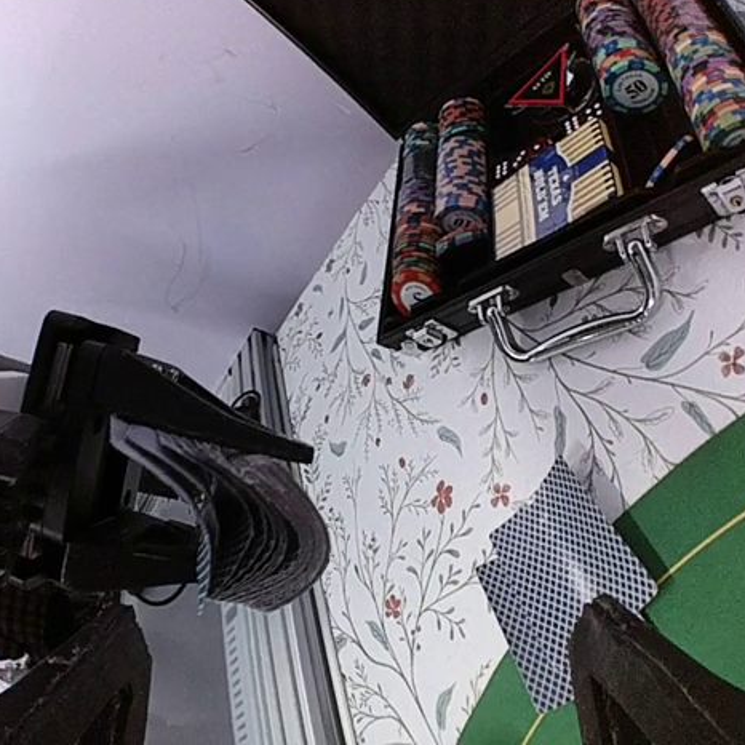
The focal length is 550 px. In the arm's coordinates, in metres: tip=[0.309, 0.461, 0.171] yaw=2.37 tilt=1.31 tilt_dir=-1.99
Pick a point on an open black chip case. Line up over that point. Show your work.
Open black chip case: pixel (574, 155)
Spot straight below the gripper: (684, 641)
Error right in the image ≈ 0.047 m (measured parallel to the ground, though from here the point appears left of the landing spot)
Error up in the image ≈ 0.245 m
Image right, in the arm's axes = (cos(yaw), sin(yaw)) = (cos(2.37), sin(2.37)) = (-0.717, 0.697)
Image up, in the arm's axes = (-sin(yaw), cos(yaw)) = (-0.697, -0.717)
Move = error right × image right + error up × image up = 0.047 × (-0.717, 0.697) + 0.245 × (-0.697, -0.717) = (-0.204, -0.143) m
Target = tip + move = (0.309, 0.461) + (-0.204, -0.143) = (0.105, 0.318) m
Distance to move = √((-0.204)² + (-0.143)²) = 0.249 m
Lined up already (within 0.02 m)? 0.249 ≥ 0.02, so no
